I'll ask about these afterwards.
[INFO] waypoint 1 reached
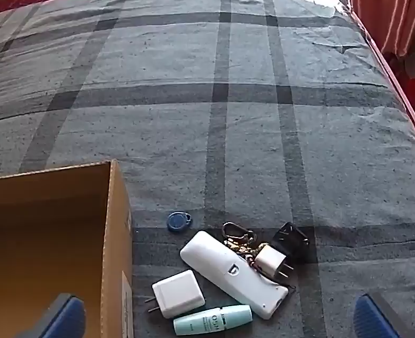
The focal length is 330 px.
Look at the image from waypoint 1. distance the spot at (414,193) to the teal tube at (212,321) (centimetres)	35.2
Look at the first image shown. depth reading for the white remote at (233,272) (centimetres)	36.9
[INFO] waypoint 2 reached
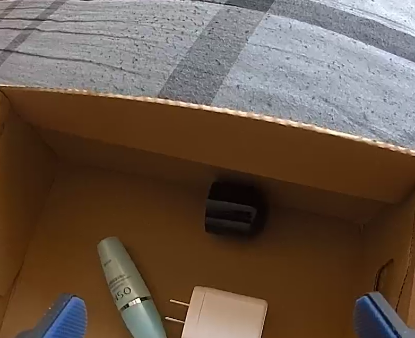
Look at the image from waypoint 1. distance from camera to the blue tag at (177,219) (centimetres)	42.7
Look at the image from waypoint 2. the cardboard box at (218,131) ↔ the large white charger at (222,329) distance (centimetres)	12.3
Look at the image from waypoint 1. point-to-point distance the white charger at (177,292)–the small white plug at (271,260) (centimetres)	11.6
